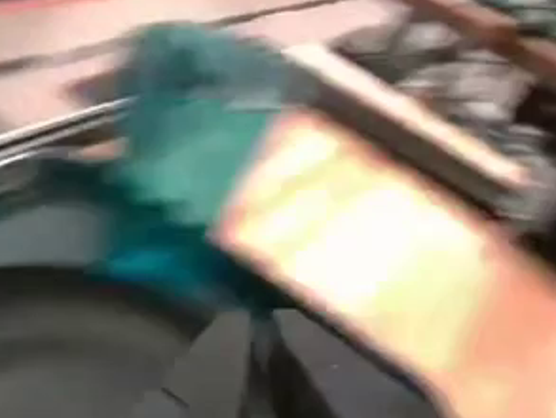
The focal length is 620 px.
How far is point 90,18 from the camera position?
9.619ft

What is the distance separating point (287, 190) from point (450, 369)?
20.9 centimetres

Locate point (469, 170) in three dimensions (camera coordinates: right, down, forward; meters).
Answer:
(0.219, -0.044, 0.743)

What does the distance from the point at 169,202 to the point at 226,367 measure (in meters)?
0.28

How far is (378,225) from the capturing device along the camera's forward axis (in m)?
0.59

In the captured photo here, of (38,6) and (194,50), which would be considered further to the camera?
(38,6)

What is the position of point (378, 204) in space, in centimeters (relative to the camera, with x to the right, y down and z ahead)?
(9.7, -0.4, 62.1)

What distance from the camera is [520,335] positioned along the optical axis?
542 millimetres

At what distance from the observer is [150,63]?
0.32 m

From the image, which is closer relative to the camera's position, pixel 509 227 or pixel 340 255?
pixel 340 255

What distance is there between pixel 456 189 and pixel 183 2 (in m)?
3.11

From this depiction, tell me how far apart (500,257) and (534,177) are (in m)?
0.17

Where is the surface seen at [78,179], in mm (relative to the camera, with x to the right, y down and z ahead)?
(-148, -22, 442)

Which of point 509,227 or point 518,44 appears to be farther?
point 518,44

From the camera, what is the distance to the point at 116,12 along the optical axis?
10.166 ft

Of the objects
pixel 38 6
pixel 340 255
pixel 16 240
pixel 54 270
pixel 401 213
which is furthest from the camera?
pixel 38 6

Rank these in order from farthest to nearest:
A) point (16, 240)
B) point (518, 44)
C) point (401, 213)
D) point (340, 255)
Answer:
point (518, 44) > point (401, 213) > point (340, 255) > point (16, 240)

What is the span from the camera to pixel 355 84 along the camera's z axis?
0.83m

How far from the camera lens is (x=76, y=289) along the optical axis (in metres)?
0.33

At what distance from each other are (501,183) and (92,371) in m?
0.56

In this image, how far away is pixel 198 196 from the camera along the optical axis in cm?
35.6

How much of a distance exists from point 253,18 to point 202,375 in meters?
3.81

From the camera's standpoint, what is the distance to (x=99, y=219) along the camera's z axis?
43.3 centimetres
